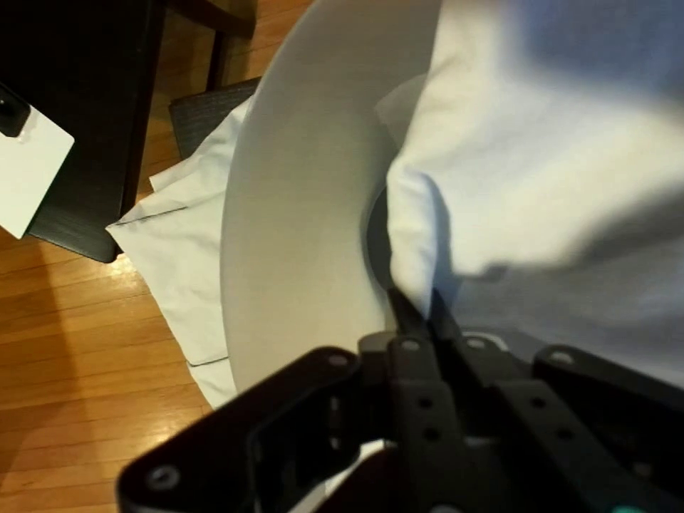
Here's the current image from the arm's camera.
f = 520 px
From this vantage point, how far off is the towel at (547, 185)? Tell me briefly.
I'd say 192mm.
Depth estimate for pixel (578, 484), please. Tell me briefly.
76mm.
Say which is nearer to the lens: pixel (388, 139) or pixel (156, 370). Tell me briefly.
Pixel (388, 139) is closer.
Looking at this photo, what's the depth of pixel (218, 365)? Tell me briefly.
Roughly 501mm.
